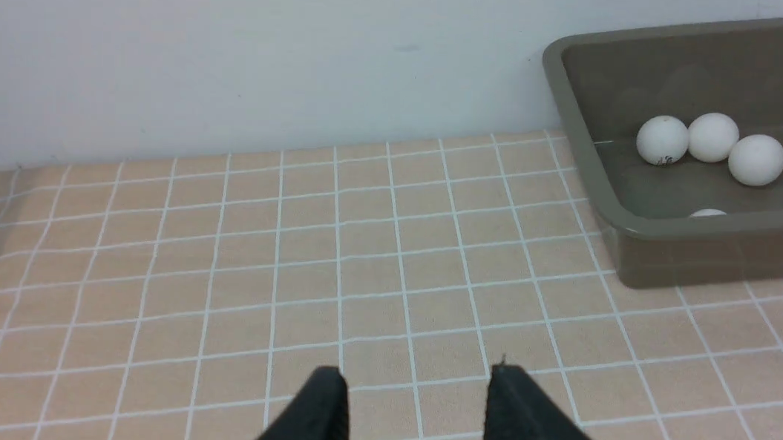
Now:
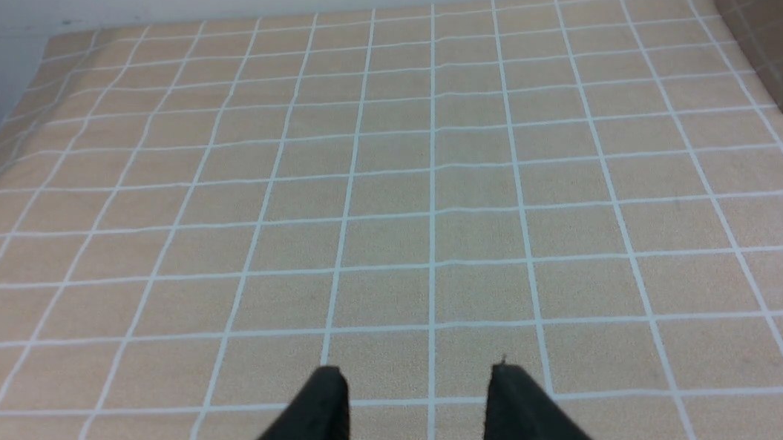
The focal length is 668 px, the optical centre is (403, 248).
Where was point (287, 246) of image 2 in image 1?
[219, 434]
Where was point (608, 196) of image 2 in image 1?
[483, 372]
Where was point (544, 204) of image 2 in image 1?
[433, 381]
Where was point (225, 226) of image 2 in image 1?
[162, 414]
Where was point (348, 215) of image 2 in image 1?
[270, 397]
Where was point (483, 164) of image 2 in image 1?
[383, 337]
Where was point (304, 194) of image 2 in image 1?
[230, 374]
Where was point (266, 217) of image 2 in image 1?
[198, 401]
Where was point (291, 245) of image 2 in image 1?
[222, 433]
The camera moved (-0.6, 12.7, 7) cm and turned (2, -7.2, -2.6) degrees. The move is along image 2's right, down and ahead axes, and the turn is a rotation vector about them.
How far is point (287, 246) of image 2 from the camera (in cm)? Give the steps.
In image 1: (219, 434)
Lens distortion: small
With the camera's turn undone = (219, 434) rotated by (-2, 7.2, 2.6) degrees = (297, 447)
Shift in y = 447 - 246 = 201 px
Pixels from centre = 447 - 248 = 199 px
Depth = (focal length * move down - pixels from centre * move ahead) / shift = (668 * 12.7 - 199 * 7) / 201 = (8483.6 - 1393) / 201 = 7090.6 / 201 = 35.3 cm
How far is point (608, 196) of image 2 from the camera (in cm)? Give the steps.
In image 1: (483, 372)
Lens distortion: small
With the camera's turn undone = (483, 372) rotated by (-2, 7.2, 2.6) degrees = (564, 405)
Shift in y = 405 - 196 = 209 px
Pixels from centre = 405 - 248 = 157 px
Depth = (focal length * move down - pixels from centre * move ahead) / shift = (668 * 12.7 - 157 * 7) / 209 = (8483.6 - 1099) / 209 = 7384.6 / 209 = 35.3 cm
